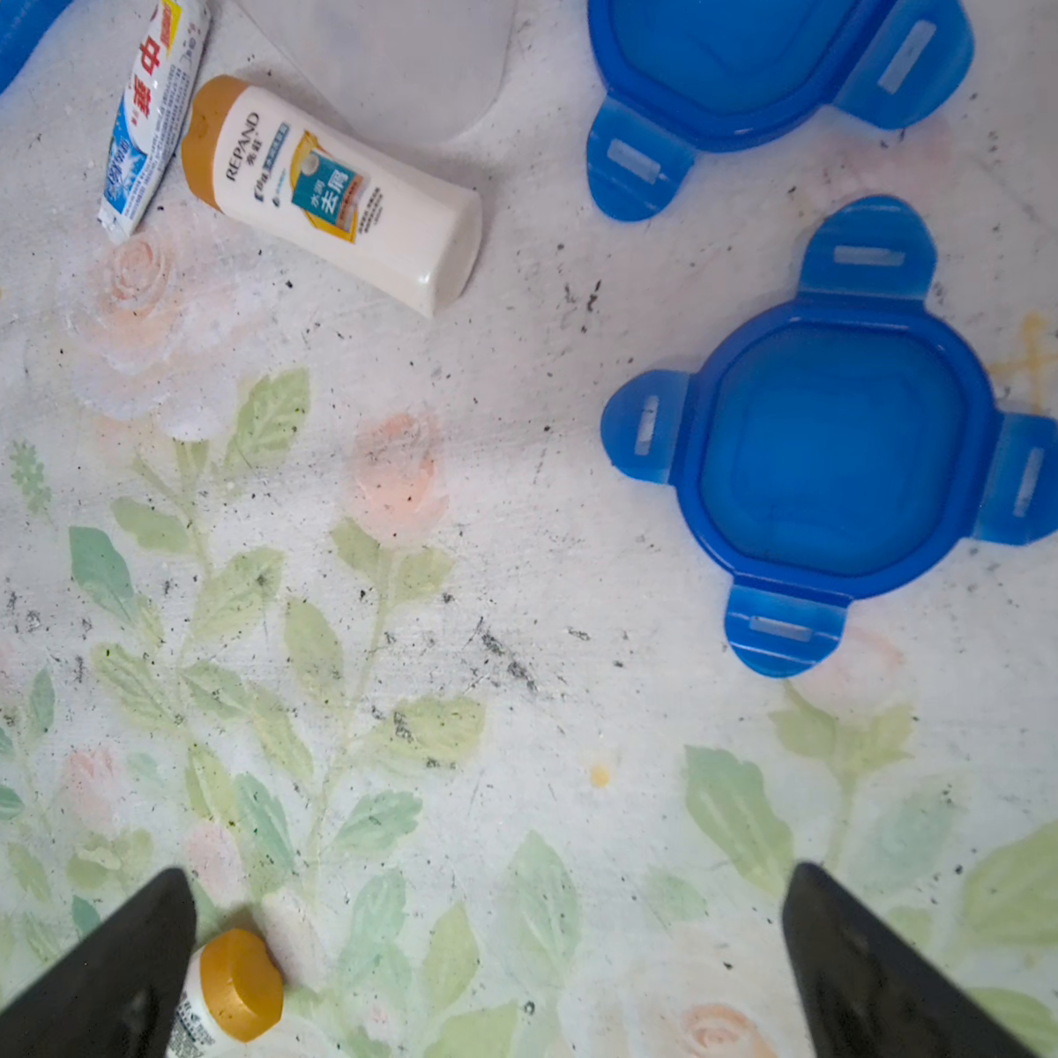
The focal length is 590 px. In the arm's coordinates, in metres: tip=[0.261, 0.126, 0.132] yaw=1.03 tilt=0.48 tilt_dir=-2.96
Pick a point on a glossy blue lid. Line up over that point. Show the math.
Glossy blue lid: at (832, 446)
Going straight down, the gripper lands at: (602, 666)
Error right in the image ≈ 0.067 m
Error up in the image ≈ 0.073 m
Image right, in the arm's axes = (cos(yaw), sin(yaw)) = (cos(1.03), sin(1.03)) = (0.515, 0.857)
Image up, in the arm's axes = (-sin(yaw), cos(yaw)) = (-0.857, 0.515)
Move = error right · image right + error up · image up = 0.067 · (0.515, 0.857) + 0.073 · (-0.857, 0.515) = (-0.028, 0.095) m
Goal = tip + move = (0.261, 0.126) + (-0.028, 0.095) = (0.233, 0.221) m
Length of the move = √((-0.028)² + 0.095²) = 0.099 m
Lined up already (within 0.02 m)? 0.099 ≥ 0.02, so no
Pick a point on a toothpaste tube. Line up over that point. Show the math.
Toothpaste tube: at (168, 49)
Going straight down, the gripper lands at: (602, 666)
Error right in the image ≈ -0.170 m
Error up in the image ≈ 0.215 m
Image right, in the arm's axes = (cos(yaw), sin(yaw)) = (cos(1.03), sin(1.03)) = (0.515, 0.857)
Image up, in the arm's axes = (-sin(yaw), cos(yaw)) = (-0.857, 0.515)
Move = error right · image right + error up · image up = -0.170 · (0.515, 0.857) + 0.215 · (-0.857, 0.515) = (-0.272, -0.035) m
Goal = tip + move = (0.261, 0.126) + (-0.272, -0.035) = (-0.011, 0.091) m
Length of the move = √((-0.272)² + (-0.035)²) = 0.274 m
Lined up already (within 0.02 m)? 0.274 ≥ 0.02, so no
